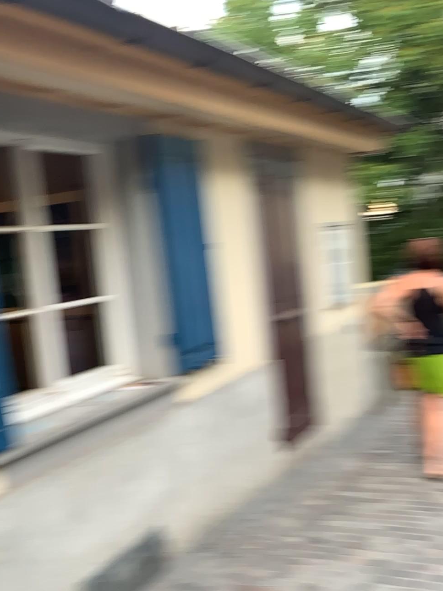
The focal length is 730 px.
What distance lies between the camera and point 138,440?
359cm

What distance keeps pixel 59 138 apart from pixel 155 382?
132 cm

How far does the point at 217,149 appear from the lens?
15.8 feet

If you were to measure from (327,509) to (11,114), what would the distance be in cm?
296

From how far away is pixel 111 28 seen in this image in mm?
2815

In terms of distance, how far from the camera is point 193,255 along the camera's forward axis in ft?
13.8

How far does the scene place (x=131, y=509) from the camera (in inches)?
138

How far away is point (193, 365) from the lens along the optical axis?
4.15m

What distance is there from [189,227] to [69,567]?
2.00 metres

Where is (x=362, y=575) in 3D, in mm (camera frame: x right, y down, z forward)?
(681, 1352, 3493)

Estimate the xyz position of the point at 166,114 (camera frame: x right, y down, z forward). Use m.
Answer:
(-0.30, -0.96, 3.98)

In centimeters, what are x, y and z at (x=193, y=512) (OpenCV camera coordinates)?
(-16, 123, 408)

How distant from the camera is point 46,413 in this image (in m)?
3.13

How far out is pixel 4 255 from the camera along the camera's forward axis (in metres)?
3.29

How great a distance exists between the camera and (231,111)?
4281 millimetres

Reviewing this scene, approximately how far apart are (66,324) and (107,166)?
2.79 ft
